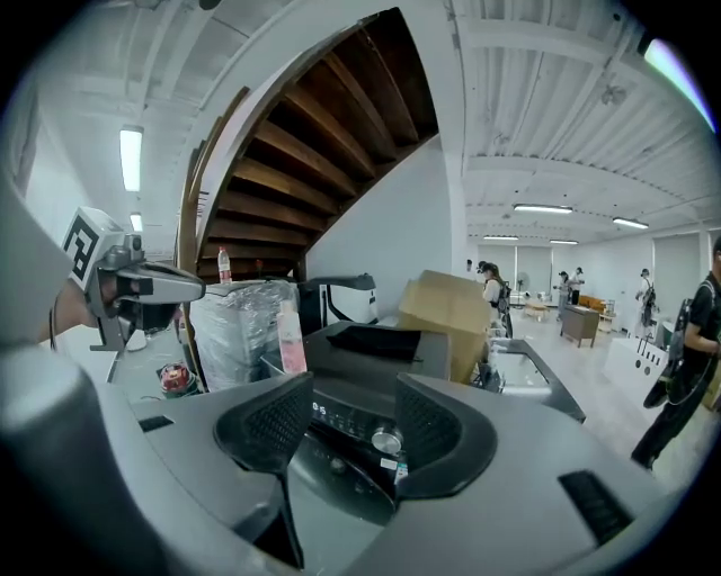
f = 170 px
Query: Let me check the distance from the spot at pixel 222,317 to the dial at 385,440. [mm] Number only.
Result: 857
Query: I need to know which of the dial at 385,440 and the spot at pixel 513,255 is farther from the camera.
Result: spot at pixel 513,255
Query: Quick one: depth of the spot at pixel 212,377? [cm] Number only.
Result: 78
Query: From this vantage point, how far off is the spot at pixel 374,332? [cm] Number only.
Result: 76
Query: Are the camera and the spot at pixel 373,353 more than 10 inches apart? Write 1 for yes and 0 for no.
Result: 1
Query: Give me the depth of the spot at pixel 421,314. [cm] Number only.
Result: 100
